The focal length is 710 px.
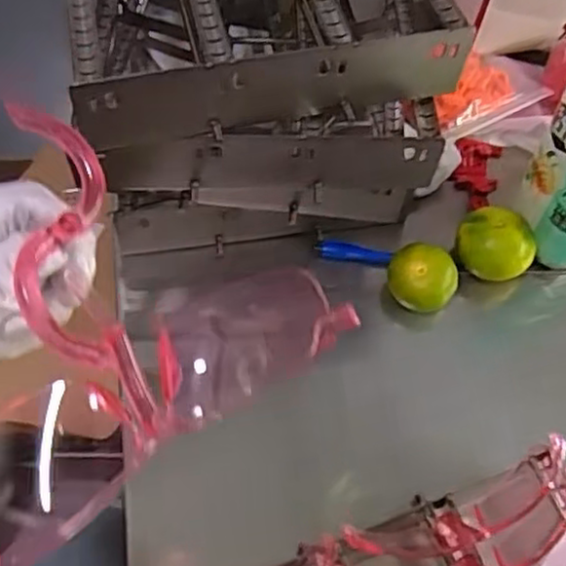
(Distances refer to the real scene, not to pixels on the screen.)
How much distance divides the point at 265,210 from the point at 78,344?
35.5cm

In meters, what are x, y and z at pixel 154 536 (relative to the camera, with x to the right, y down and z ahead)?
(-0.126, 0.245, 0.736)

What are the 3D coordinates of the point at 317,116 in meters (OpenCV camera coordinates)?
(0.023, -0.111, 0.461)

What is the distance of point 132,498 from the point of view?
0.740 m

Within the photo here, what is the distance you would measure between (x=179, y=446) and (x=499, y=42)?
1.736ft

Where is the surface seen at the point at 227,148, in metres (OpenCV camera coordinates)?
(-0.036, -0.089, 0.459)

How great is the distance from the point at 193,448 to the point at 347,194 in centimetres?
34.0

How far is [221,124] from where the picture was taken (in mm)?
442

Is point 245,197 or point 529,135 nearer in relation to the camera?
point 245,197

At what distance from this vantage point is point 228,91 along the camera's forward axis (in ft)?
1.364

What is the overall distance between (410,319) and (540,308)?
15.3 cm

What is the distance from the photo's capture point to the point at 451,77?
1.493 ft

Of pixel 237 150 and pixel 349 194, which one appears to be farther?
pixel 349 194

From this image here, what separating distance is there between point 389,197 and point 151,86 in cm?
21.7

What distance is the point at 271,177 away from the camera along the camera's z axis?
19.20 inches

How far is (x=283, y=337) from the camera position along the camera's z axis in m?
0.718

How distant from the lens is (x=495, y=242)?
1.880 feet

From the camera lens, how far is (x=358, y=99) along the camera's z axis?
0.462 metres

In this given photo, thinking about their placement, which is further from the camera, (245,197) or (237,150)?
(245,197)

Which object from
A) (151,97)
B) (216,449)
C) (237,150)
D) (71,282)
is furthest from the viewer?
(216,449)

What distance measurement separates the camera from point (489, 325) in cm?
69.3

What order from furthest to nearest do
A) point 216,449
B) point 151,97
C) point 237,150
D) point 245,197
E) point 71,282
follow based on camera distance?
point 216,449 → point 245,197 → point 237,150 → point 151,97 → point 71,282

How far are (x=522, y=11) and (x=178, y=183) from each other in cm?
41.9
